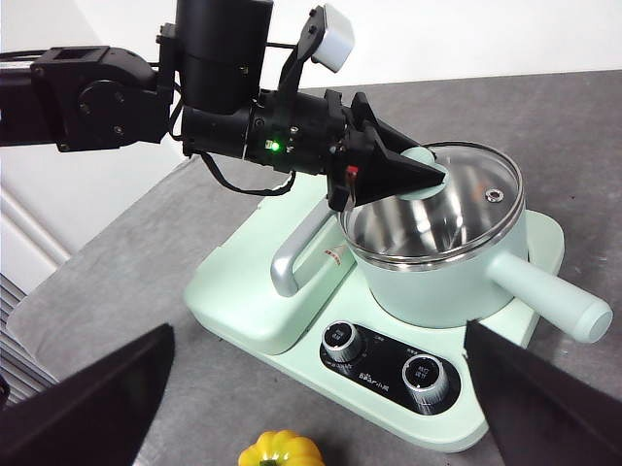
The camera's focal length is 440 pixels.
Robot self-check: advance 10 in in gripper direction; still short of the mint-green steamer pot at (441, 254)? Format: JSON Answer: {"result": false}
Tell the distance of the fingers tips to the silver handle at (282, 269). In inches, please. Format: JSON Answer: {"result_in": 12.0}
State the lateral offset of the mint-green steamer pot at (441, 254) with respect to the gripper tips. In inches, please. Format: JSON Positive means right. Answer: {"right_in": 3.6}
